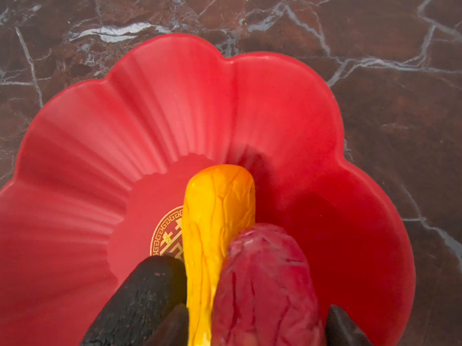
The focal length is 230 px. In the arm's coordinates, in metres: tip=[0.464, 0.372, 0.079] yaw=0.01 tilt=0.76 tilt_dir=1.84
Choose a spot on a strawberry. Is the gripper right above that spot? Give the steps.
Strawberry: at (268, 289)
Spot straight below the gripper: (252, 316)
Error right in the picture ≈ 0.008 m
Error up in the picture ≈ 0.011 m
Picture right, in the arm's axes = (cos(yaw), sin(yaw)) = (cos(0.01), sin(0.01)) = (1.000, 0.010)
Picture up, in the arm's axes = (-sin(yaw), cos(yaw)) = (-0.010, 1.000)
Move = error right · picture right + error up · picture up = 0.008 · (1.000, 0.010) + 0.011 · (-0.010, 1.000) = (0.008, 0.011) m
Goal = tip + move = (0.464, 0.372) + (0.008, 0.011) = (0.472, 0.383) m
Length of the move = √(0.008² + 0.011²) = 0.014 m
Lined up (within 0.02 m)? 0.014 < 0.02, so yes
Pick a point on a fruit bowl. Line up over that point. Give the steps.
Fruit bowl: at (182, 98)
Spot straight below the gripper: (252, 316)
Error right in the picture ≈ -0.057 m
Error up in the picture ≈ 0.120 m
Picture right, in the arm's axes = (cos(yaw), sin(yaw)) = (cos(0.01), sin(0.01)) = (1.000, 0.010)
Picture up, in the arm's axes = (-sin(yaw), cos(yaw)) = (-0.010, 1.000)
Move = error right · picture right + error up · picture up = -0.057 · (1.000, 0.010) + 0.120 · (-0.010, 1.000) = (-0.058, 0.119) m
Goal = tip + move = (0.464, 0.372) + (-0.058, 0.119) = (0.406, 0.491) m
Length of the move = √((-0.058)² + 0.119²) = 0.132 m
Lined up before the move (within 0.02 m)? 0.132 ≥ 0.02, so no
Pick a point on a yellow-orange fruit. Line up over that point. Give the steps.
Yellow-orange fruit: at (218, 203)
Spot straight below the gripper: (252, 316)
Error right in the picture ≈ -0.024 m
Error up in the picture ≈ 0.046 m
Picture right, in the arm's axes = (cos(yaw), sin(yaw)) = (cos(0.01), sin(0.01)) = (1.000, 0.010)
Picture up, in the arm's axes = (-sin(yaw), cos(yaw)) = (-0.010, 1.000)
Move = error right · picture right + error up · picture up = -0.024 · (1.000, 0.010) + 0.046 · (-0.010, 1.000) = (-0.024, 0.046) m
Goal = tip + move = (0.464, 0.372) + (-0.024, 0.046) = (0.440, 0.418) m
Length of the move = √((-0.024)² + 0.046²) = 0.052 m
Lined up before the move (within 0.02 m)? 0.052 ≥ 0.02, so no
